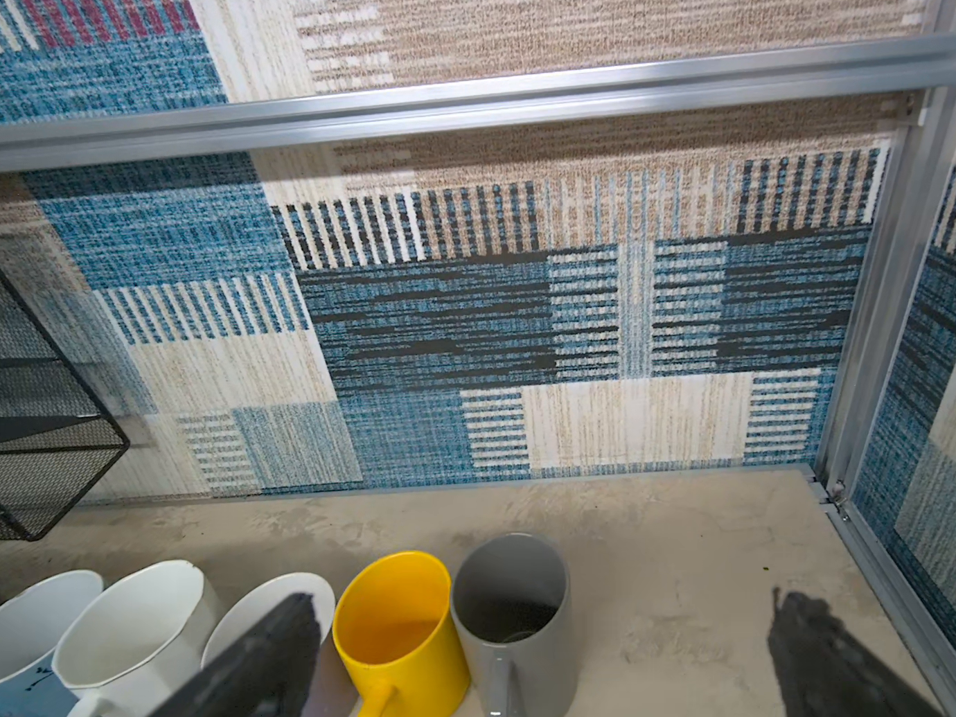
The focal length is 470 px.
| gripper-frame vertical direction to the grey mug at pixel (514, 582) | down |
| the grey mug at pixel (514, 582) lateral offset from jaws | 0.021 m to the left |
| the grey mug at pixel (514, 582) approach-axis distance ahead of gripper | 0.188 m |
